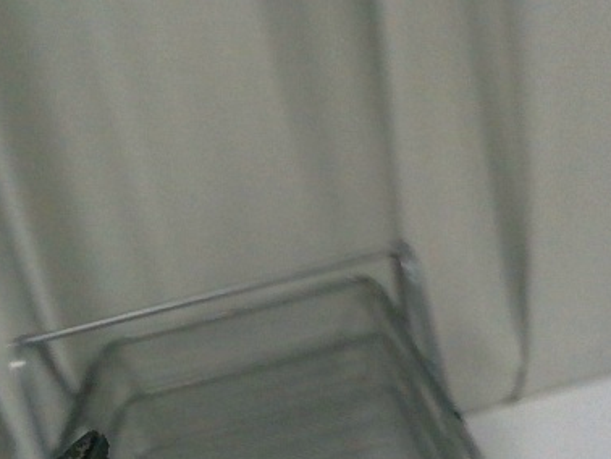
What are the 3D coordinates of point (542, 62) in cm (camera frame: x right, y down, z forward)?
(18.8, -13.2, 52.7)

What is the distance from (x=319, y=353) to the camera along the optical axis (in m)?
0.63

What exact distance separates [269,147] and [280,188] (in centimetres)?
3.7

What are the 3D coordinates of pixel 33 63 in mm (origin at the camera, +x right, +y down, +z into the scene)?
(-210, -127, 504)

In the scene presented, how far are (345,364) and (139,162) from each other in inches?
10.88

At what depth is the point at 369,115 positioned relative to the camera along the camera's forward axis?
554 millimetres

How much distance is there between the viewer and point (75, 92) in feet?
1.69

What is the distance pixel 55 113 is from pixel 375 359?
14.50 inches

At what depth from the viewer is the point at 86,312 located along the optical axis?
1.882ft

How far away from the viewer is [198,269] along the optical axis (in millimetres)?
581

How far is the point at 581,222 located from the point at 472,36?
0.627 ft

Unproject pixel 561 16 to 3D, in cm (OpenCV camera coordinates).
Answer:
(19.8, -16.4, 51.8)

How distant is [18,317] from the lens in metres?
0.54

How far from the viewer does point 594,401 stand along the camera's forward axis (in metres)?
0.67

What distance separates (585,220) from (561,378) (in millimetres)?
170

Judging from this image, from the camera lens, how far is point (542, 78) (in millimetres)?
531

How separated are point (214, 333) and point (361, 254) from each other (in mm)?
158

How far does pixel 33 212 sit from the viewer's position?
0.52m
